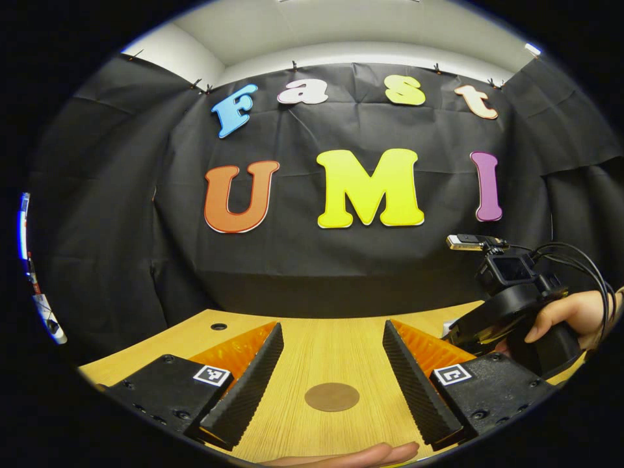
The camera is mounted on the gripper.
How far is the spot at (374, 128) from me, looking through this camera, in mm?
670
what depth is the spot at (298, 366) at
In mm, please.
358
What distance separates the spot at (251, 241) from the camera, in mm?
647
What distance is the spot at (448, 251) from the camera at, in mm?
579
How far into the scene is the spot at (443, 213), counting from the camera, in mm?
591
